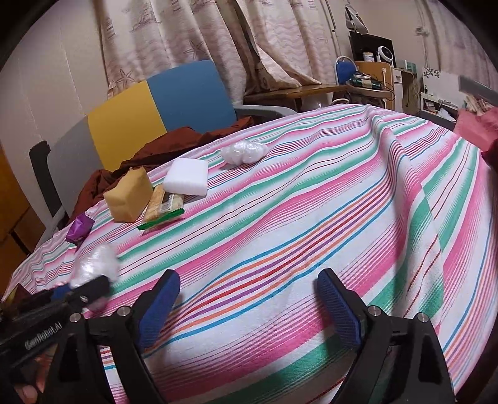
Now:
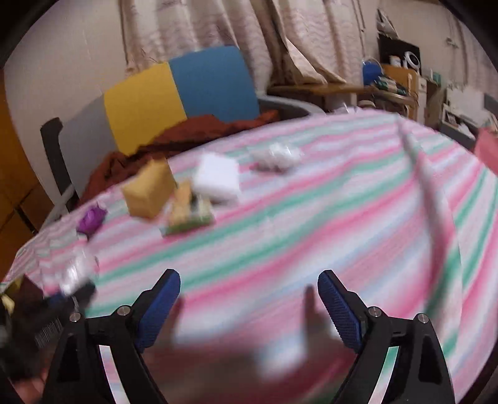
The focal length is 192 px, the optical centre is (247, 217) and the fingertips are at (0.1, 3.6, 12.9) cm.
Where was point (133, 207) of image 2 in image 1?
[115, 211]
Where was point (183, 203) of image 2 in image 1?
[158, 203]
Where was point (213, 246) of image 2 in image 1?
[182, 234]
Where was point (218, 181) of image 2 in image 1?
[187, 179]
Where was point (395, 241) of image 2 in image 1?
[360, 211]
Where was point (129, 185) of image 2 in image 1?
[110, 192]
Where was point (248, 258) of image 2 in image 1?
[212, 240]
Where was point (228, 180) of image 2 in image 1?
[196, 177]
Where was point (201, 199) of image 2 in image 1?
[173, 197]
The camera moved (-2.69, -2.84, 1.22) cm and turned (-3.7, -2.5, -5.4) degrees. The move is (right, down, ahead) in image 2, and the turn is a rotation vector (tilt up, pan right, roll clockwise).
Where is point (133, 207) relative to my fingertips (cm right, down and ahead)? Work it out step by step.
Match in image 1: (115, 211)
Lens distortion: too large to triangulate
Depth ≈ 23.0 cm
Right of the camera ≈ -15.7 cm
Down from the camera ≈ -1.4 cm
From the fingertips = (right, down, depth) − fingertips = (-15.7, -1.4, 23.0) − (0.1, 3.6, 12.9) = (-15.8, -5.0, 10.1) cm
If I closed now, would that point be between the fingertips? no
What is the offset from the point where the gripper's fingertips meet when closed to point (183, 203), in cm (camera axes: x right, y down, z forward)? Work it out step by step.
Match in image 1: (158, 203)
Lens distortion: too large to triangulate
Depth ≈ 21.8 cm
Right of the camera ≈ -7.6 cm
Down from the camera ≈ -1.6 cm
From the fingertips = (right, down, depth) − fingertips = (-7.6, -1.6, 21.8) − (0.1, 3.6, 12.9) = (-7.7, -5.2, 8.9) cm
If I closed now, would that point be between the fingertips? no
